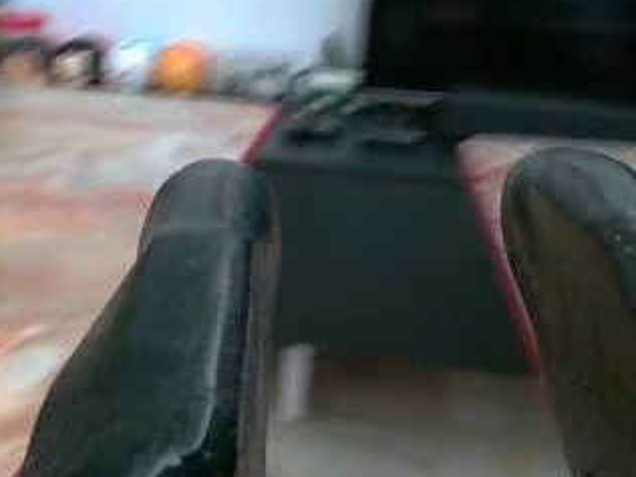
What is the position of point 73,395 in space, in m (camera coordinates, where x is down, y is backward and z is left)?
(0.013, -0.063, 0.020)

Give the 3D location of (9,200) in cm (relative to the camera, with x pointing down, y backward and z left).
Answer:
(-3.0, -60.8, 24.0)

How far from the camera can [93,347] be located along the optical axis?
67 mm

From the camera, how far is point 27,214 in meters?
0.585

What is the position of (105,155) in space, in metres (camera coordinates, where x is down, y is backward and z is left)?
(-0.078, -0.741, 0.201)

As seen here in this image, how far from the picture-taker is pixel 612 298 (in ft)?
0.236

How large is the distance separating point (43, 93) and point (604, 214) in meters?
0.947

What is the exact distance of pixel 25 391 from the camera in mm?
383

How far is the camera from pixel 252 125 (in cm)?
87.5

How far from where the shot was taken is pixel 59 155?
73.0 centimetres

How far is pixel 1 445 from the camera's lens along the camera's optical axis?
0.346 m

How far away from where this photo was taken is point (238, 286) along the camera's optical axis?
68mm

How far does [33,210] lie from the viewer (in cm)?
59.4
